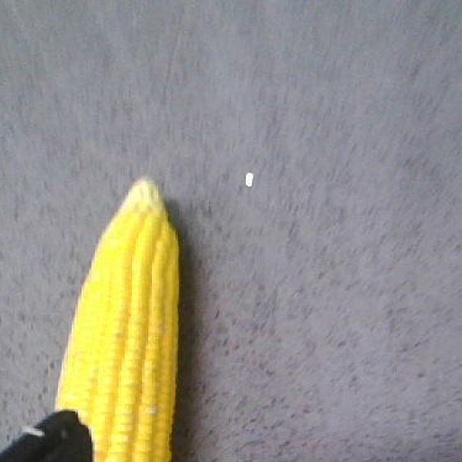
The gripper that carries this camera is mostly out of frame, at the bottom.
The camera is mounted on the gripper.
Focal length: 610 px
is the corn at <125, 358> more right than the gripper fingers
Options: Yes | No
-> No
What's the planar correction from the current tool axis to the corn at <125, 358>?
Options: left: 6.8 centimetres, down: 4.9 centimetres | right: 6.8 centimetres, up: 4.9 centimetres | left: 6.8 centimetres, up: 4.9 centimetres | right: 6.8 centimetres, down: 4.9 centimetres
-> left: 6.8 centimetres, down: 4.9 centimetres
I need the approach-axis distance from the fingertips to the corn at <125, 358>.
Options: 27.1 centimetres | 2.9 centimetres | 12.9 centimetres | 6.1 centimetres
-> 12.9 centimetres
